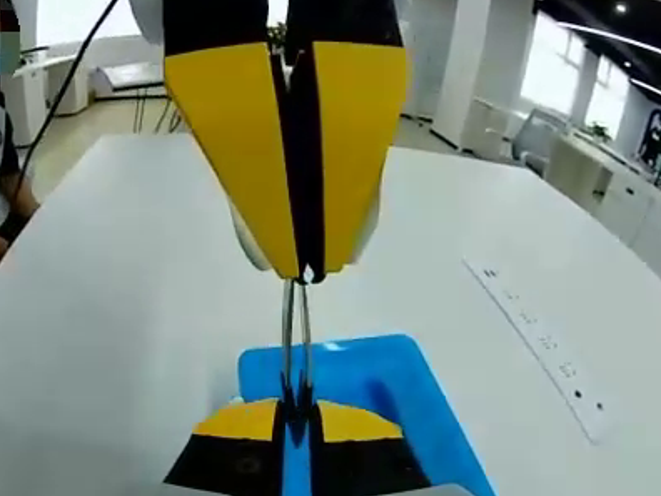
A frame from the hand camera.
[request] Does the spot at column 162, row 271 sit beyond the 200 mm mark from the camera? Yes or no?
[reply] yes
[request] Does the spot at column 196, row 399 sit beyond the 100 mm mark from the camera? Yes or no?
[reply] yes
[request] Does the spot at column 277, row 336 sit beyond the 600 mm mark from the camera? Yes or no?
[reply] no
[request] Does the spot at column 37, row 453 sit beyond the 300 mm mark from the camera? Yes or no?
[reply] no
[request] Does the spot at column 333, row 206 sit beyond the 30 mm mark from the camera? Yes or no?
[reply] yes
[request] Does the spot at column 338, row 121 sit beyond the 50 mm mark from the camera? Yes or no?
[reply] yes
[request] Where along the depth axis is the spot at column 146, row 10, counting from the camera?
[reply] 58 mm
